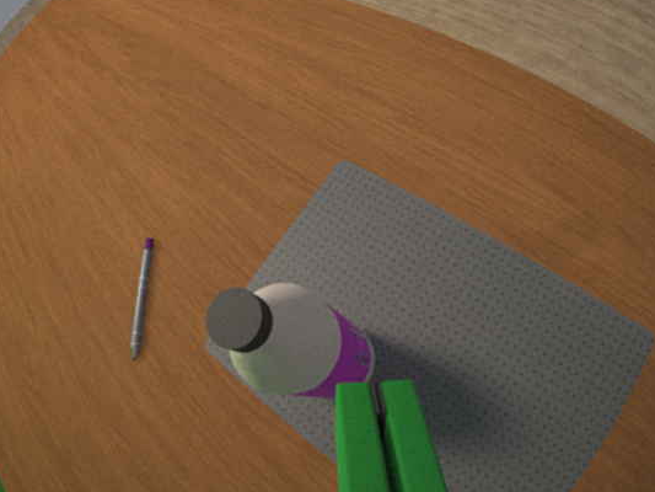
Camera distance of the bottle located at (x=289, y=341)? A rough figure will do. Tell me briefly. In this image, the depth of the bottle located at (x=289, y=341) is roughly 220 millimetres.
How far off is the pen located at (x=141, y=297) from whoever took this picture? A rough figure will do. Tell me briefly. The estimated depth of the pen located at (x=141, y=297) from the camera is 435 millimetres.
Estimate depth: the surface at (x=285, y=15). A rough figure will do. Tell me briefly. The z-distance from the camera to the surface at (x=285, y=15) is 543 millimetres.
